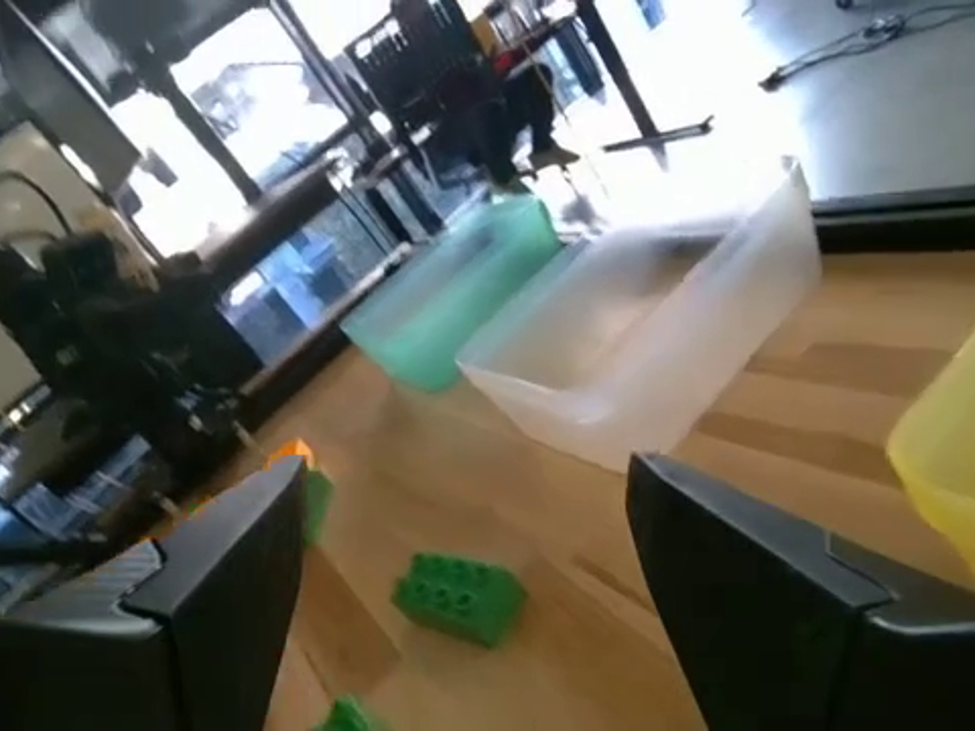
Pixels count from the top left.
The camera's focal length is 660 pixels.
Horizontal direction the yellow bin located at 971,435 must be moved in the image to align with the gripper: left.
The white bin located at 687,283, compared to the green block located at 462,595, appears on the right side in the image.
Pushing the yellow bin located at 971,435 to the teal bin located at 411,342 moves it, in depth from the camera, farther
